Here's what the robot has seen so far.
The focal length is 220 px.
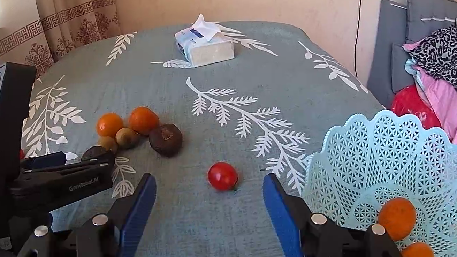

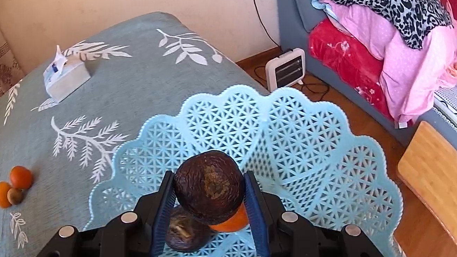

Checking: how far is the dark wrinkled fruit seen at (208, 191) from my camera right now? That's 10.6 centimeters.
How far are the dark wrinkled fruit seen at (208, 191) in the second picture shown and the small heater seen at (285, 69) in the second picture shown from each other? Somewhere around 125.3 centimeters.
